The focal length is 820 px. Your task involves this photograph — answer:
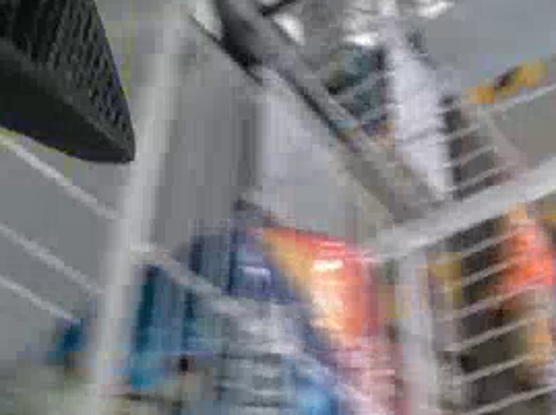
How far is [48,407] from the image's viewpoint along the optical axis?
501 mm

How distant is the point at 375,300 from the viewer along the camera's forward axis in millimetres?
567

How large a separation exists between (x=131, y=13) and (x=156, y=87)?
0.077 metres

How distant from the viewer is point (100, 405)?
1.006ft

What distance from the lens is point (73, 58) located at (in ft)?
0.510

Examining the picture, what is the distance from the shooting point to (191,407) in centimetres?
47.5

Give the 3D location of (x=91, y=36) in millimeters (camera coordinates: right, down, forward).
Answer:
(-32, -30, 159)

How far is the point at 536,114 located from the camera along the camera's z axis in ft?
7.014

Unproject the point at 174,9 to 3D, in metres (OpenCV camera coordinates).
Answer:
(-0.053, -0.106, 0.475)

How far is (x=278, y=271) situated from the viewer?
52.1 centimetres

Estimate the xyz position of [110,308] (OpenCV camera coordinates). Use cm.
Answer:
(-6.4, 4.0, 33.3)

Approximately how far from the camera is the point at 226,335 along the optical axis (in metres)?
0.493

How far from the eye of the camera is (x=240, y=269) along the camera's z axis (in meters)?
0.515
